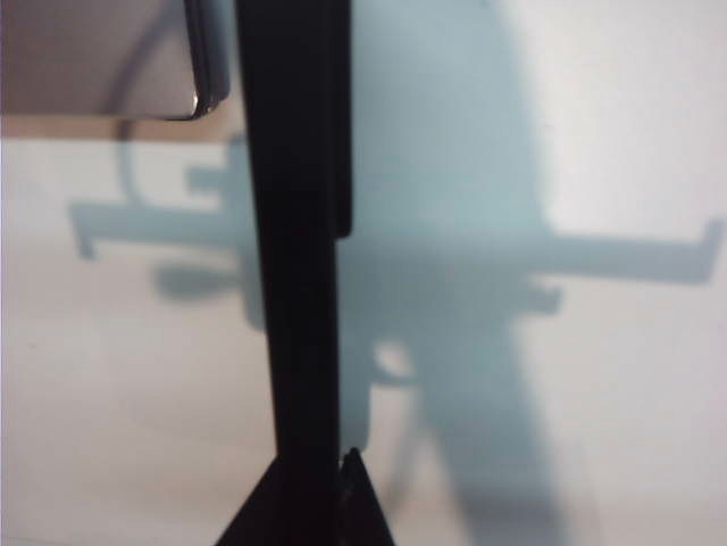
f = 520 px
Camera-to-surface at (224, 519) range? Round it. about 21cm
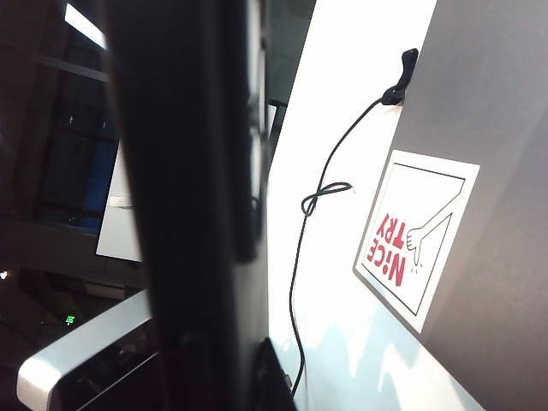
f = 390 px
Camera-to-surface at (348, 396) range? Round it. about 30cm
